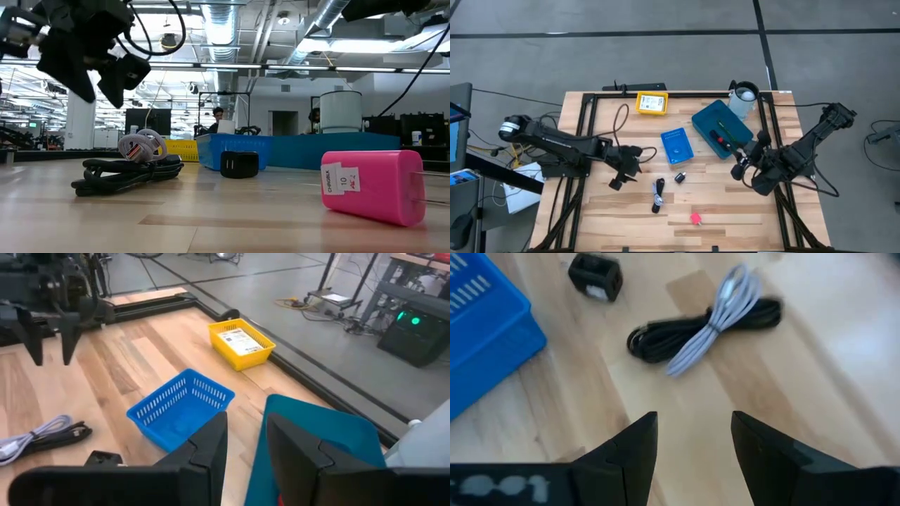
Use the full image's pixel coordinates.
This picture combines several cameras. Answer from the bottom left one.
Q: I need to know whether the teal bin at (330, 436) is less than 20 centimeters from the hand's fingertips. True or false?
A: False
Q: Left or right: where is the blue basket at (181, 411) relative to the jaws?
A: left
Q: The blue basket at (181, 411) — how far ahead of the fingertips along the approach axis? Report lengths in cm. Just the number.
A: 29.5
